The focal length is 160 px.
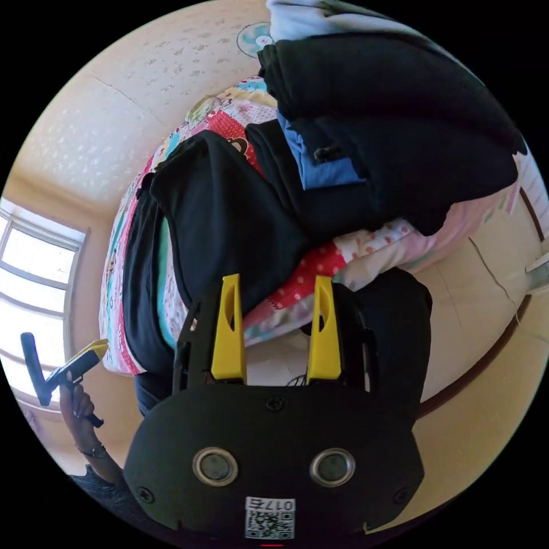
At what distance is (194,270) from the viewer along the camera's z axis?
0.835 ft

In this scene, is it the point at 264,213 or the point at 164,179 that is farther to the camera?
the point at 164,179

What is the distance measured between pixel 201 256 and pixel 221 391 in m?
0.240

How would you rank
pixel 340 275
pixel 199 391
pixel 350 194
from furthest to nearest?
pixel 340 275 > pixel 350 194 > pixel 199 391

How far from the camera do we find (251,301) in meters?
0.198

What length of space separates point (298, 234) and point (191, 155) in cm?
49.3

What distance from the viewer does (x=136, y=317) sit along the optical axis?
0.331 meters

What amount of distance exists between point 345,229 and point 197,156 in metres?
0.493

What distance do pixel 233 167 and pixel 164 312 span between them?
316mm

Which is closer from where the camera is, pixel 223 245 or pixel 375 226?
pixel 375 226

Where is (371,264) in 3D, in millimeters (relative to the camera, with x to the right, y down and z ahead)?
(115, -17, 167)

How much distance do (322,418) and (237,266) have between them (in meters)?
0.189

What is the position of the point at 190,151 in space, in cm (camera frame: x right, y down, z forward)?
(-26.4, -40.5, 37.7)

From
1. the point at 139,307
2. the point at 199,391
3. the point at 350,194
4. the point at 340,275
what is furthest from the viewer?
the point at 139,307

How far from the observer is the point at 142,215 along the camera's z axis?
0.423m

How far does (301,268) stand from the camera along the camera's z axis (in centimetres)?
18.7

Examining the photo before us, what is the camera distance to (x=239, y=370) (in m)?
0.060

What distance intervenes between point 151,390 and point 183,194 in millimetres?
576

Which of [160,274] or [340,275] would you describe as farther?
[160,274]

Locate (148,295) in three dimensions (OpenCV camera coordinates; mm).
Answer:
(-298, 40, 319)

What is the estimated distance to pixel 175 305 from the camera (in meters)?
0.271

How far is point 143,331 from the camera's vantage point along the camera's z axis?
1.010 feet

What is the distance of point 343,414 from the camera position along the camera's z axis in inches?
1.54
